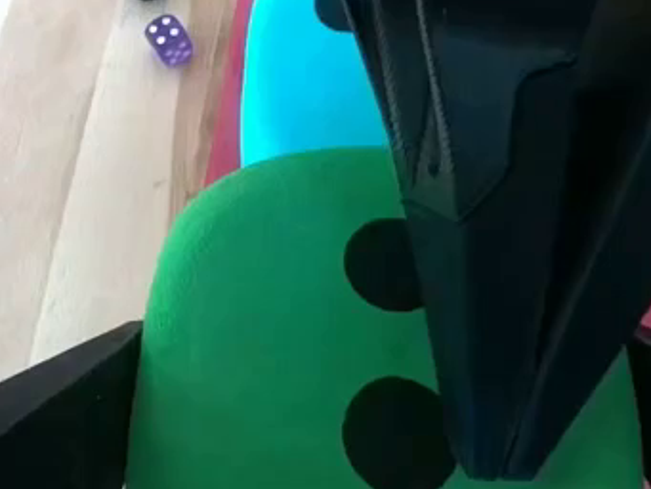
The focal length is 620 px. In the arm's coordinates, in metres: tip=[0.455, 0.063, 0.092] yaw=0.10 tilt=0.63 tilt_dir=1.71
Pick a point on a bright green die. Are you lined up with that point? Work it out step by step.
Bright green die: at (378, 384)
Where the gripper would land if lowered vertically: (382, 342)
Gap right in the picture ≈ -0.002 m
Gap up in the picture ≈ -0.009 m
Picture right, in the arm's axes = (cos(yaw), sin(yaw)) = (cos(0.10), sin(0.10)) = (0.995, 0.100)
Picture up, in the arm's axes = (-sin(yaw), cos(yaw)) = (-0.100, 0.995)
Move = gap right · picture right + gap up · picture up = -0.002 · (0.995, 0.100) + (-0.009) · (-0.100, 0.995) = (-0.001, -0.009) m
Target = tip + move = (0.455, 0.063) + (-0.001, -0.009) = (0.454, 0.054) m
Distance to move = √((-0.001)² + (-0.009)²) = 0.009 m
Lined up (within 0.02 m)? 0.009 < 0.02, so yes
